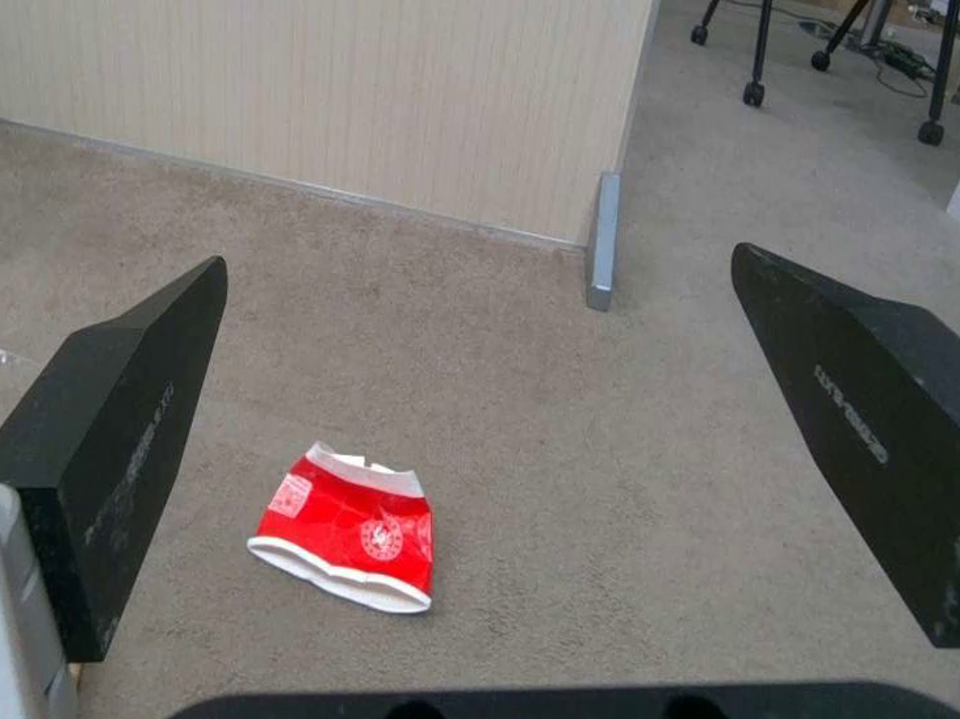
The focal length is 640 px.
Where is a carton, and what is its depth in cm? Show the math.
Pixel: (349, 529)
Endpoints: (269, 503), (434, 553)
Size in the image = √((434 - 269)² + (553 - 503)²) = 172 px
Real size ≈ 15.5 cm
Depth = focal length · real size / size in the image = 640 · 15.5 / 172 = 57.7 cm
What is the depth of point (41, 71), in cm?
101.5
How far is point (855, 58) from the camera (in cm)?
242.3
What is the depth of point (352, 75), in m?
0.976
